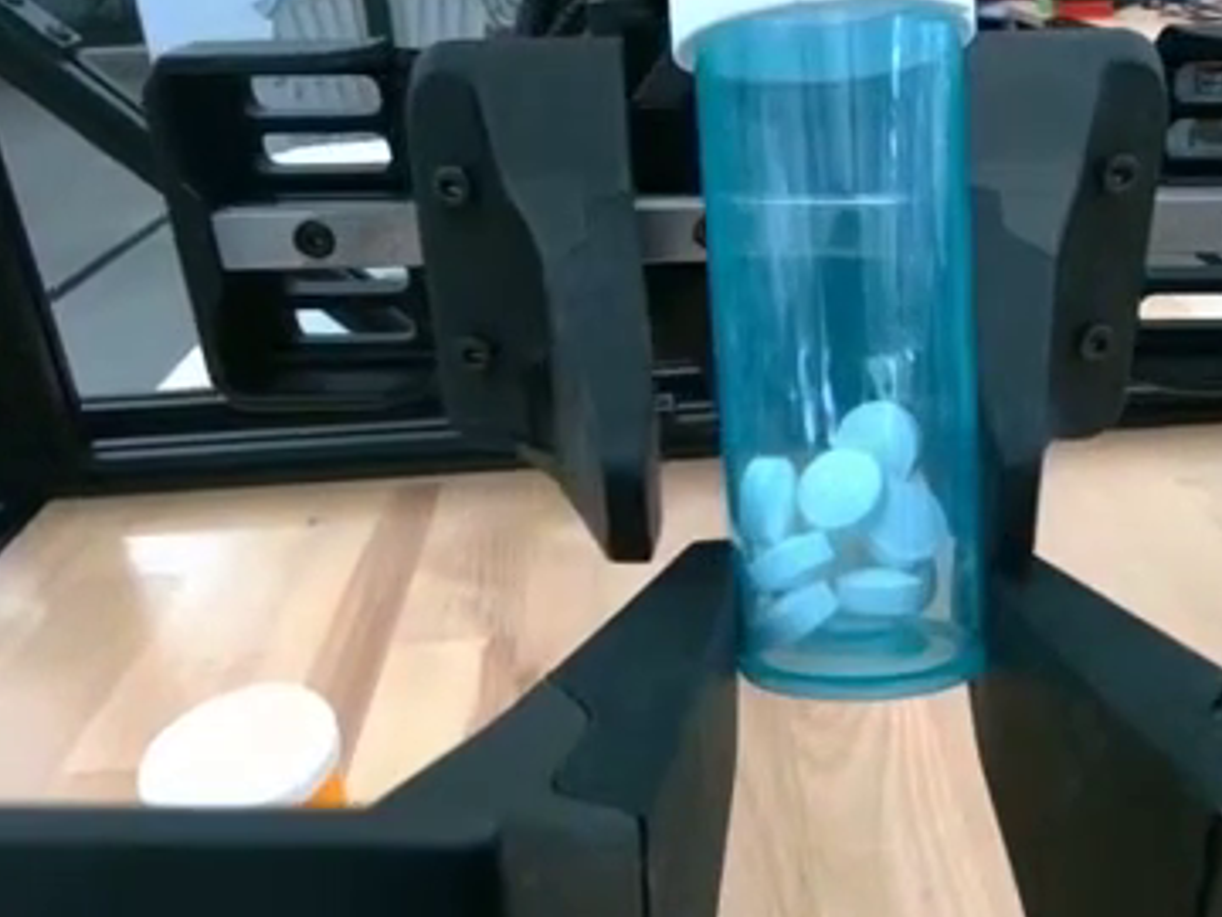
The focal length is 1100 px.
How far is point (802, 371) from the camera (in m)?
0.093
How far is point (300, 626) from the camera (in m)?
0.413
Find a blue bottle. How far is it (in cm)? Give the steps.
Pixel: (819, 8)
Endpoints: (713, 311), (971, 306)
Apparent size = √((971 - 713)² + (311 - 306)²) = 258 px
Real size ≈ 2.2 cm
Distance from the camera = focal length · real size / apparent size = 1100 · 2.2 / 258 = 9.4 cm
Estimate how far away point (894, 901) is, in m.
0.293
